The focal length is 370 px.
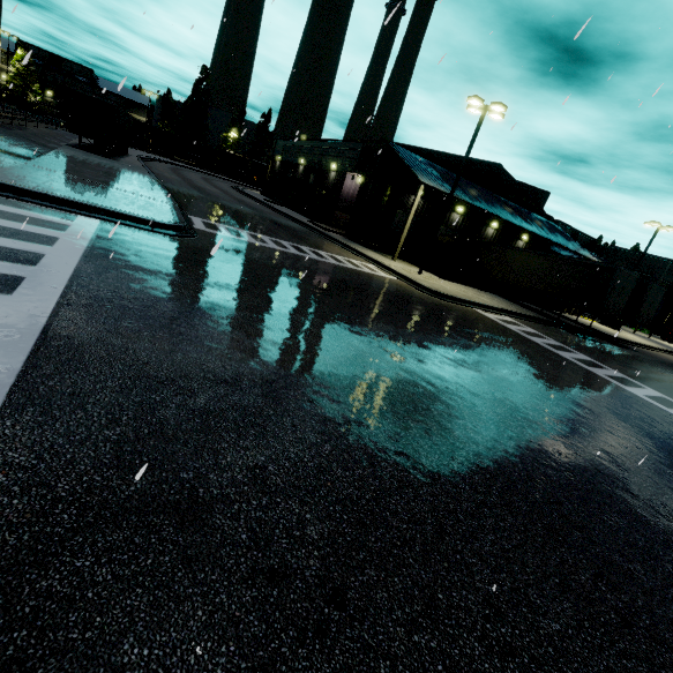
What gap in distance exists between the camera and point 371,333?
9.15m

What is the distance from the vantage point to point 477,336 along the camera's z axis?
12.8 meters

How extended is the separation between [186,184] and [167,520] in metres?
34.2

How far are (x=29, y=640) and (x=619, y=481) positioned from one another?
7.43 m

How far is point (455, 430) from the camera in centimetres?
583

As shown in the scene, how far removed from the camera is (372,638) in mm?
2594

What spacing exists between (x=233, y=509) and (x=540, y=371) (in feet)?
35.2

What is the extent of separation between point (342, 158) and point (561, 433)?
3307 centimetres

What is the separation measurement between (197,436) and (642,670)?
4336 mm

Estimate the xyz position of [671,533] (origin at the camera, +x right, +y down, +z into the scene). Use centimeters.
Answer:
(461, 271, 505)

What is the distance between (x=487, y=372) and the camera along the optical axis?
9.27 metres

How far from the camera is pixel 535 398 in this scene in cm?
854

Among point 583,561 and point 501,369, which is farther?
point 501,369

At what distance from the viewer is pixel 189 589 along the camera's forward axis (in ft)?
8.28

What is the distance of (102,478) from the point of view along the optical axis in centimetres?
308

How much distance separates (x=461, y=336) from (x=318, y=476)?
30.5 ft

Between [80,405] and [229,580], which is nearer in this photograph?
[229,580]

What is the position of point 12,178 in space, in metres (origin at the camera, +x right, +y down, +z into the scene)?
(-9.40, -4.61, 10.83)

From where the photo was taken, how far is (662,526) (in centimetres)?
514

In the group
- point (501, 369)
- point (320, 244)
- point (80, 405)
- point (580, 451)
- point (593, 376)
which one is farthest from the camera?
point (320, 244)

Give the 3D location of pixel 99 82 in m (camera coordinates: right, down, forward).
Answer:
(-45.25, -48.76, 70.53)

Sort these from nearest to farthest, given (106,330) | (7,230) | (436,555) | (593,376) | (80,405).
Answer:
1. (436,555)
2. (80,405)
3. (106,330)
4. (7,230)
5. (593,376)
